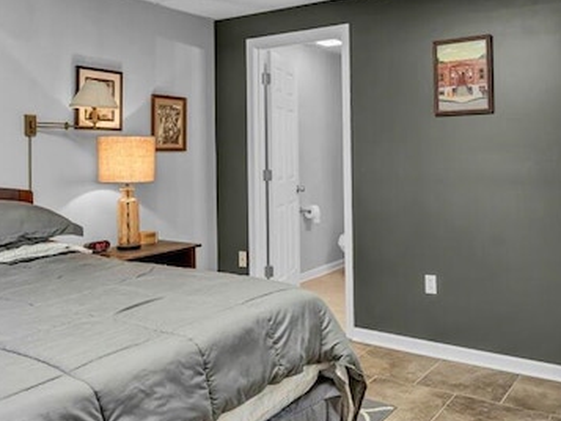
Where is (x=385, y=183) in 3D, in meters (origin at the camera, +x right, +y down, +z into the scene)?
(0.71, -0.19, 3.77)

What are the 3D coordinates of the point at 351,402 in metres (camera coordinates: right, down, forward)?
(0.30, 0.79, 2.42)

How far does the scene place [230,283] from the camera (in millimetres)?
2203

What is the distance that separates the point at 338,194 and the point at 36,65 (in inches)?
151

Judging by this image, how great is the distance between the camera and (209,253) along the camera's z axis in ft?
15.1

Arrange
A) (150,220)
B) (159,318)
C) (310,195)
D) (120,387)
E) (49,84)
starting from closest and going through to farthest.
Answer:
(120,387) < (159,318) < (49,84) < (150,220) < (310,195)

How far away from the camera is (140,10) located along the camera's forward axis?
12.8 feet

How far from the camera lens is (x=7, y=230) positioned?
2.75 m

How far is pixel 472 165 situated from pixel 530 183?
0.36 metres

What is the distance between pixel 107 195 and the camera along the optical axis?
377 centimetres

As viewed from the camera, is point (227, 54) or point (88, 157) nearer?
point (88, 157)

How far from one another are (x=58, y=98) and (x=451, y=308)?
9.00 ft

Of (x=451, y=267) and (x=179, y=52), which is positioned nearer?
(x=451, y=267)

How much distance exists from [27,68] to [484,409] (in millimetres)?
3099

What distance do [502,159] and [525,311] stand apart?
0.90 meters

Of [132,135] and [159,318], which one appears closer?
[159,318]

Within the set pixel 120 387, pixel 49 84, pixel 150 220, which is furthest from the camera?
pixel 150 220

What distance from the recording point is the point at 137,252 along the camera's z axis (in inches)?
137

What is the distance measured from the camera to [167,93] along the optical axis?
4.15m

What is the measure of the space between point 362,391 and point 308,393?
26cm

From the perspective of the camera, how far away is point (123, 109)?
385 centimetres

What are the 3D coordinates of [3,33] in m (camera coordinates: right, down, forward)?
(-1.53, -0.99, 3.16)

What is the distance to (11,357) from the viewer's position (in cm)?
146
